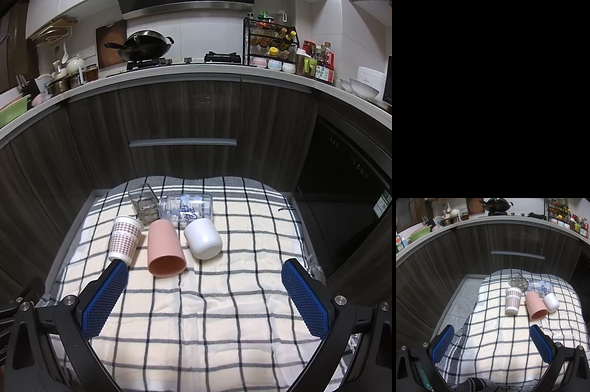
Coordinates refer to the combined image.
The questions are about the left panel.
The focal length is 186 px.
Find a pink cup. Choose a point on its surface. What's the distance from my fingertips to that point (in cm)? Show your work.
Where the fingertips would meet: at (205, 258), depth ≈ 12.9 cm
Pink cup: at (166, 250), depth ≈ 31.9 cm
Forward = object depth − fingertip depth = 31.9 − 12.9 = 19.0 cm
Right of the fingertips ≈ -6.9 cm
Down from the fingertips ≈ 4.0 cm
Straight-line distance = √(forward² + right² + down²) = √(19.0² + (-6.9)² + 4.0²) = 20.6 cm
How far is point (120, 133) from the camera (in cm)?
89.3
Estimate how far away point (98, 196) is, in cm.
123.8
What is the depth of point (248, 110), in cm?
79.1
